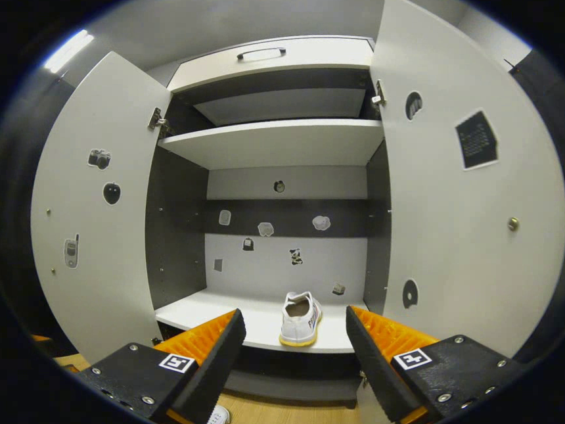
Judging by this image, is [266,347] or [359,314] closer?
[359,314]

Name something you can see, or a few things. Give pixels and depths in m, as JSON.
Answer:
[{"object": "shelf shoe", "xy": [299, 325], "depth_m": 0.314}]

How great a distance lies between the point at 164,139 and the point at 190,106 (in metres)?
0.174

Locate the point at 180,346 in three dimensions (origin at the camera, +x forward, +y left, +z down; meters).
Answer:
(0.084, 0.059, 0.086)

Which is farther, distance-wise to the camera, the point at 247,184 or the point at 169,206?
the point at 247,184

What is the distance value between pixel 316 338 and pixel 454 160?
383 millimetres

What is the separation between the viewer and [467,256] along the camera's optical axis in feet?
0.354

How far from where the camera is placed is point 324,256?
22.84 inches

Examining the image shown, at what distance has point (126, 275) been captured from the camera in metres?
0.315

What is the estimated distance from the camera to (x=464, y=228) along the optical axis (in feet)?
0.382

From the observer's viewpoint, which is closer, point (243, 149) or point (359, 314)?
point (359, 314)

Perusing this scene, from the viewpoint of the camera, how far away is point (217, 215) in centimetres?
65.6

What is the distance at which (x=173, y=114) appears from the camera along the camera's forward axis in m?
0.441

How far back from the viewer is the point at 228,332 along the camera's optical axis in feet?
0.368

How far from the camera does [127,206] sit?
33.4 cm

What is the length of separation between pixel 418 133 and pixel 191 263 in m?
0.642

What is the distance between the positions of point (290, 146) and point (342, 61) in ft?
0.865

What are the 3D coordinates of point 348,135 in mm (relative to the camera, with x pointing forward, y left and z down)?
(392, -135, -179)
